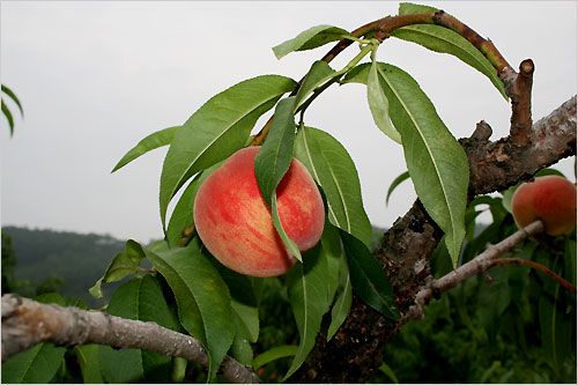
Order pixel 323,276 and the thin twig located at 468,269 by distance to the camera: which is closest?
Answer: pixel 323,276
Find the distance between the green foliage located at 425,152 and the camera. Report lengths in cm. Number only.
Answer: 43.8
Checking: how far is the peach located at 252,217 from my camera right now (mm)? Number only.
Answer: 444
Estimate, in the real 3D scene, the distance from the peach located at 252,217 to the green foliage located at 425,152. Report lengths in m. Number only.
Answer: 0.099
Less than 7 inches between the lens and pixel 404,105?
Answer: no
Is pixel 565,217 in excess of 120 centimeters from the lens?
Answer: no
